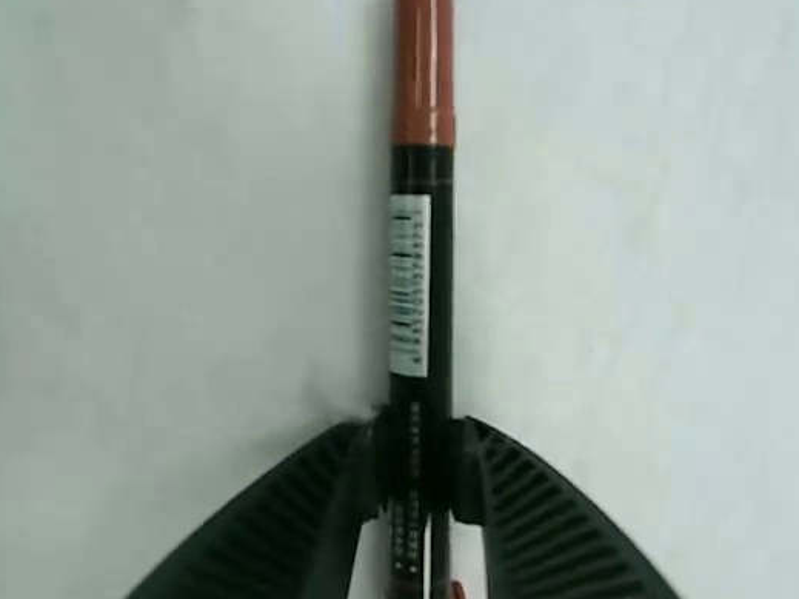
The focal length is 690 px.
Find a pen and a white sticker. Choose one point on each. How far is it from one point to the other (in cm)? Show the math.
Pen: pixel (425, 159), depth ≈ 12.5 cm
White sticker: pixel (411, 282), depth ≈ 12.7 cm
Difference in the image plane ≈ 2.2 cm
Depth difference = 12.7 − 12.5 = 0.2 cm
Straight-line distance = √(difference in the image plane² + depth difference²) = √(2.2² + 0.2²) = 2.2 cm
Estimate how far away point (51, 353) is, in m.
0.124
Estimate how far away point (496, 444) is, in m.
0.120
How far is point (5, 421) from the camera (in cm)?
12.5
